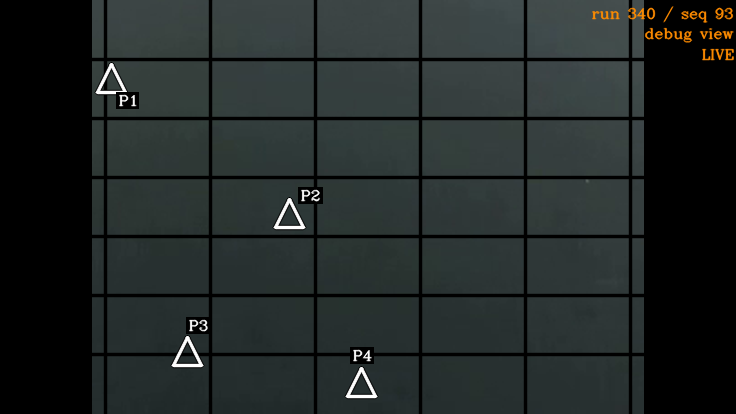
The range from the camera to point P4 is 319 mm.
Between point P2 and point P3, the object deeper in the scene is point P2.
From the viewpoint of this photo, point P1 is 421 mm away.
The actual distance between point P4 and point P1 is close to 173 mm.
